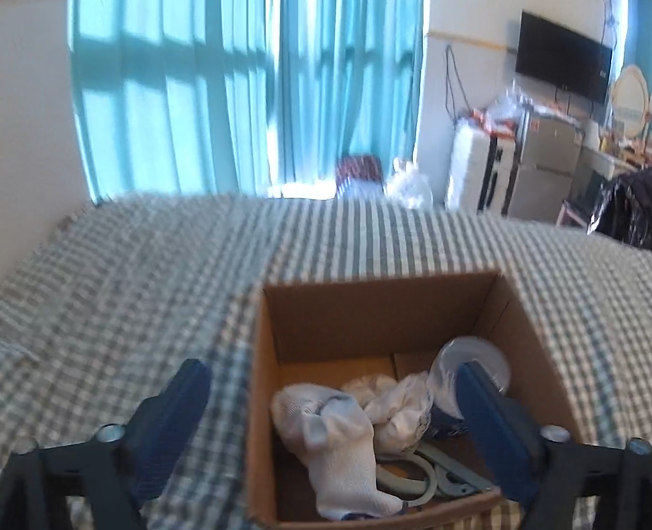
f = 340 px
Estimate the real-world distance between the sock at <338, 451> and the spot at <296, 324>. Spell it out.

thirteen centimetres

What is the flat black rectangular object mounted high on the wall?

A television

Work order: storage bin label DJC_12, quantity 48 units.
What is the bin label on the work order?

The bin label is DJC_12.

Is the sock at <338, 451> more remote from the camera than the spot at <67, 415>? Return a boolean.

false

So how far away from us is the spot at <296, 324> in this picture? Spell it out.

thirty centimetres

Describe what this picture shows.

A gripper with two dark fingers is held over an open cardboard box of socks and other small items on a checkered bedspread, in a room with bright teal curtains.

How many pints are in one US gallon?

8 pints

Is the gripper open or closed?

Open

